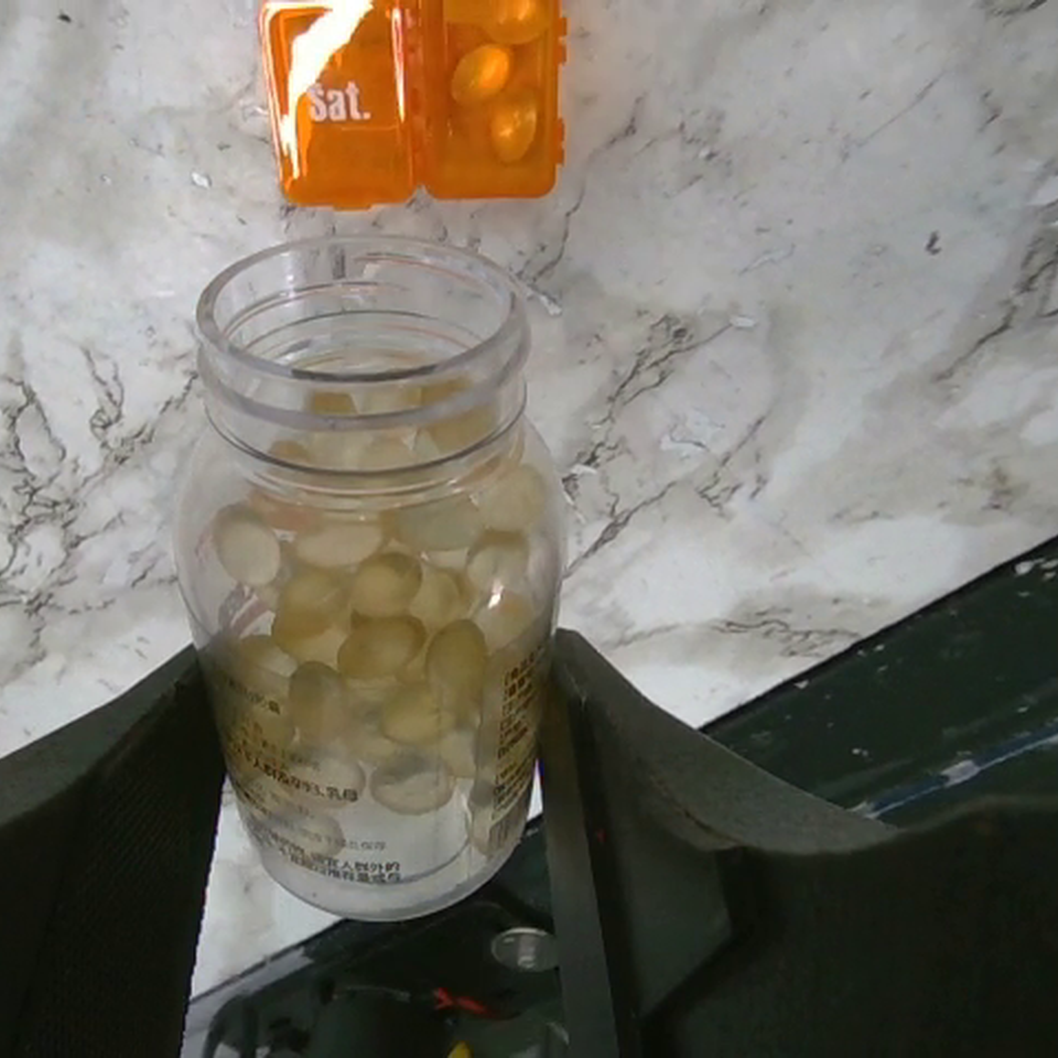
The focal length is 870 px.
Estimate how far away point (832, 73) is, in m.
0.175
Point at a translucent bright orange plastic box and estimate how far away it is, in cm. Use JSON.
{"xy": [400, 98], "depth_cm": 16.7}
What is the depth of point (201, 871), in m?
0.122
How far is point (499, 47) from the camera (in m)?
0.163
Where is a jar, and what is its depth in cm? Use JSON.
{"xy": [369, 523], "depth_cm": 9.3}
